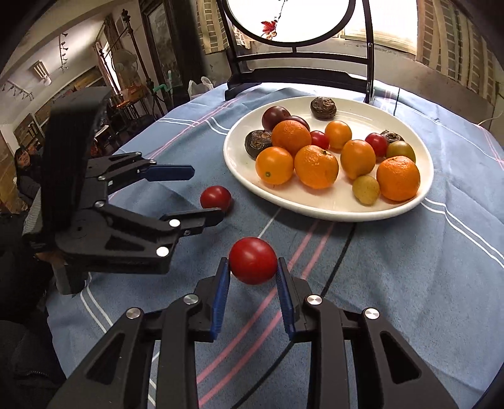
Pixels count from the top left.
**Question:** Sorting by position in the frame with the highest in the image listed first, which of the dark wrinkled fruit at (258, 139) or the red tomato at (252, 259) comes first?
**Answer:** the dark wrinkled fruit

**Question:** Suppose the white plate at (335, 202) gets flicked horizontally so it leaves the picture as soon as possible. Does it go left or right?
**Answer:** right

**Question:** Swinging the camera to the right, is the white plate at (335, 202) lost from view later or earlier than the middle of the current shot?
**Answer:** later

